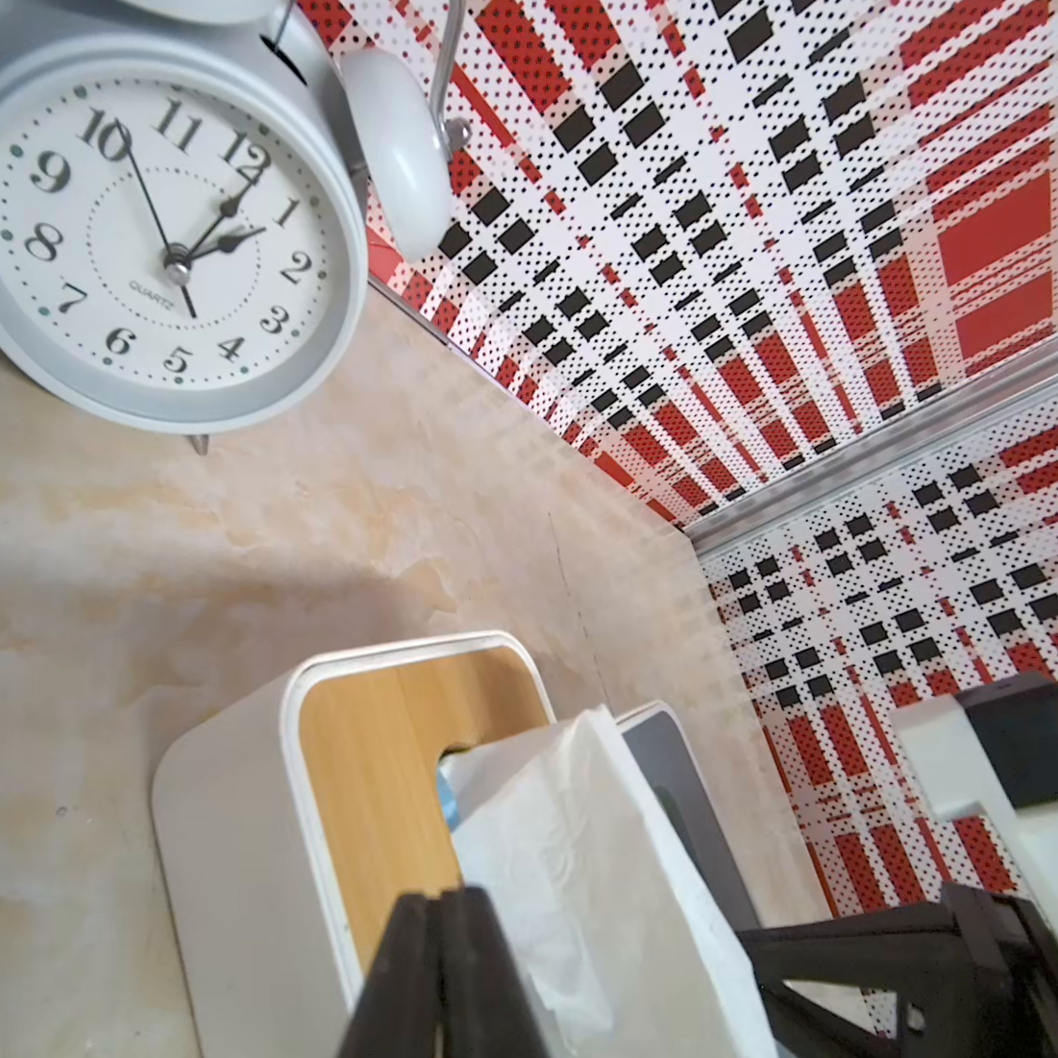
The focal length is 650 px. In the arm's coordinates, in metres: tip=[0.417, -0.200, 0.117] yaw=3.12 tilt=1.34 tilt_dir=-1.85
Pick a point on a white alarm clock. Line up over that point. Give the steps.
White alarm clock: at (151, 190)
Spot straight below the gripper: (94, 1028)
Offset right in the image: about -0.081 m (measured in the arm's xy plane; from this camera angle, the point appears right of the landing spot)
Offset up in the image: about 0.147 m
Image right, in the arm's axes = (cos(yaw), sin(yaw)) = (cos(3.12), sin(3.12)) = (-1.000, 0.022)
Image up, in the arm's axes = (-sin(yaw), cos(yaw)) = (-0.022, -1.000)
Move = offset right * image right + offset up * image up = -0.081 * (-1.000, 0.022) + 0.147 * (-0.022, -1.000) = (0.078, -0.149) m
Target = tip + move = (0.417, -0.200) + (0.078, -0.149) = (0.495, -0.349) m
Length of the move = sqrt(0.078^2 + (-0.149)^2) = 0.168 m
Lined up to begin with (within 0.02 m)? 0.168 >= 0.02, so no
